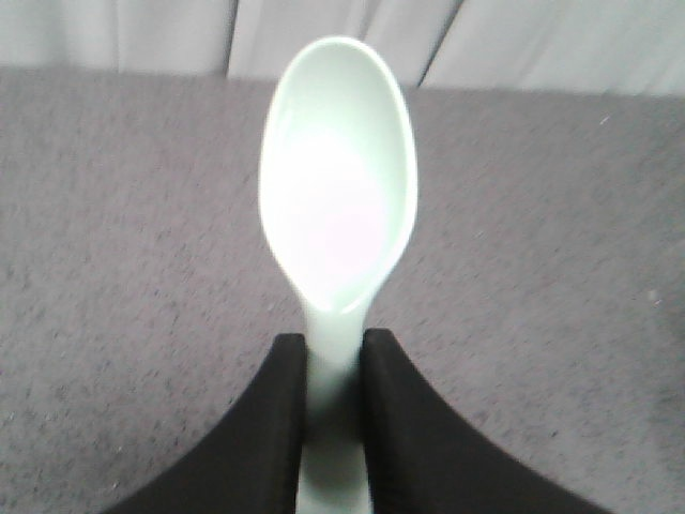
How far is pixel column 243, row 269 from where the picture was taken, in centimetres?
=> I'd estimate 47.8 centimetres.
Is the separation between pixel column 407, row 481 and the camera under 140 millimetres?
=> yes
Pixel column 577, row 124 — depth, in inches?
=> It's roughly 28.3 inches from the lens.
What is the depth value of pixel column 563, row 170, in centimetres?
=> 66.1 centimetres from the camera.
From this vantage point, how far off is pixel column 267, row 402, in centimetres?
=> Around 8.6 centimetres.
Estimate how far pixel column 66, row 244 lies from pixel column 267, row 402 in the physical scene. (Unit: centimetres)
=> About 42.2 centimetres, straight-line.
